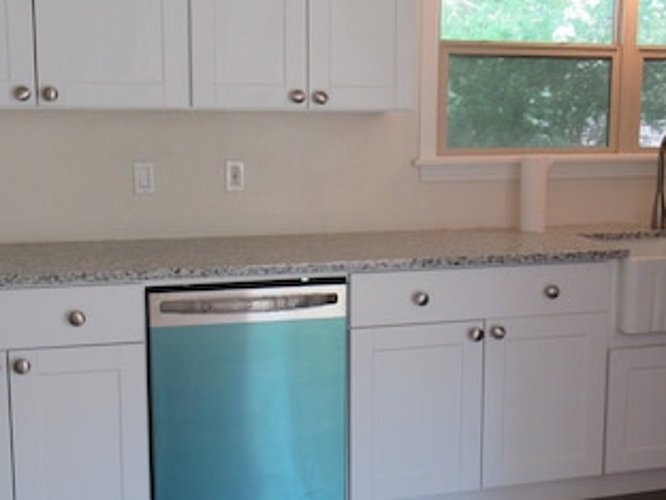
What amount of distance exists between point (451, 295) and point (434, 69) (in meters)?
0.94

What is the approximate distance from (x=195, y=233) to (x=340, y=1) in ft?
3.10

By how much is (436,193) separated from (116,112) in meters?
1.18

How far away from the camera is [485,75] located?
3.56m

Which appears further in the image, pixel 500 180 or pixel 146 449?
pixel 500 180

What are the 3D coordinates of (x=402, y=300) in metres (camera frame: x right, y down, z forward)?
(0.22, 0.16, 2.92)

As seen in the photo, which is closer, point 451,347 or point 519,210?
point 451,347

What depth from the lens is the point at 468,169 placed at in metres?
3.54

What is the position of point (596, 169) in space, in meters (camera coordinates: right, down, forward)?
(1.04, -0.32, 3.69)

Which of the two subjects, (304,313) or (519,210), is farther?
(519,210)

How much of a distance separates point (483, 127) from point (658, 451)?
135 centimetres

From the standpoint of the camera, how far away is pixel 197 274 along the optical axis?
274cm

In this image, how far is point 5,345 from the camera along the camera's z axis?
2.67 m

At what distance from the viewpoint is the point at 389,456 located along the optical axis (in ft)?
9.74

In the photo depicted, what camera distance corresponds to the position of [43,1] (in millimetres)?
2809

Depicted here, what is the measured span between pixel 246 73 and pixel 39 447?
1.27 meters

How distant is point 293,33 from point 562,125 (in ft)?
4.09

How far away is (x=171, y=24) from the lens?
9.52 ft

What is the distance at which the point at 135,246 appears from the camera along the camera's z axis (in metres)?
3.13

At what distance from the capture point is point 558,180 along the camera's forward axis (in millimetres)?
3659

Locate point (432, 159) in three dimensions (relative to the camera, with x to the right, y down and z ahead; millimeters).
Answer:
(370, -336, 3486)
